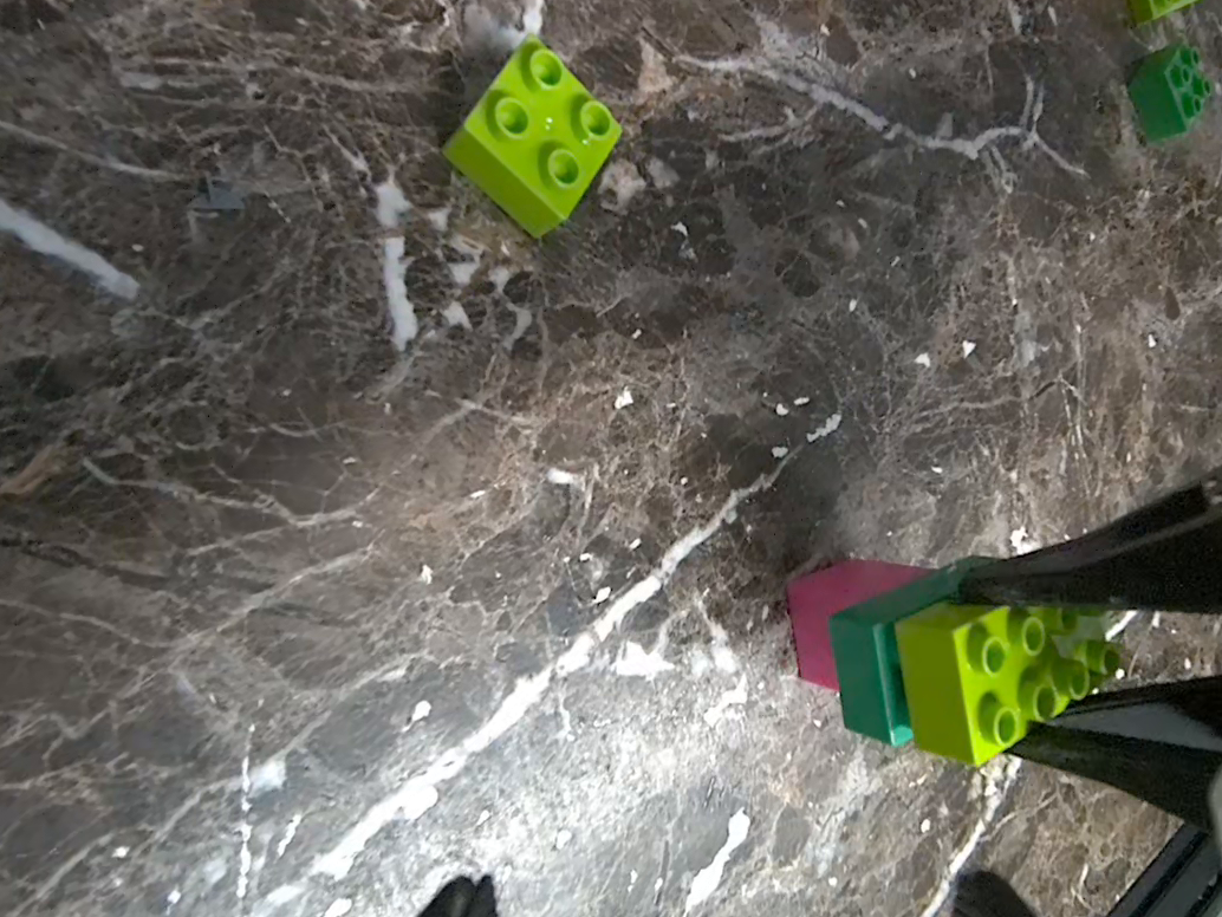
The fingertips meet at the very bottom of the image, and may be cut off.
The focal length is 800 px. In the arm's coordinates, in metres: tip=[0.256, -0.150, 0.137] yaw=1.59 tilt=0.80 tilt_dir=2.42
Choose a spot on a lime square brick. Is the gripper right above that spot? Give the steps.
Lime square brick: pixel (537, 136)
Where the gripper would land: (423, 715)
Offset right in the image ≈ 0.017 m
Offset up in the image ≈ 0.134 m
Image right, in the arm's axes = (cos(yaw), sin(yaw)) = (cos(1.59), sin(1.59)) = (-0.019, 1.000)
Image up, in the arm's axes = (-sin(yaw), cos(yaw)) = (-1.000, -0.019)
Move = offset right × image right + offset up × image up = 0.017 × (-0.019, 1.000) + 0.134 × (-1.000, -0.019) = (-0.134, 0.014) m
New position = tip + move = (0.256, -0.150) + (-0.134, 0.014) = (0.122, -0.136) m
Distance to move = √((-0.134)² + 0.014²) = 0.135 m
Lined up (within 0.02 m)? 0.135 ≥ 0.02, so no
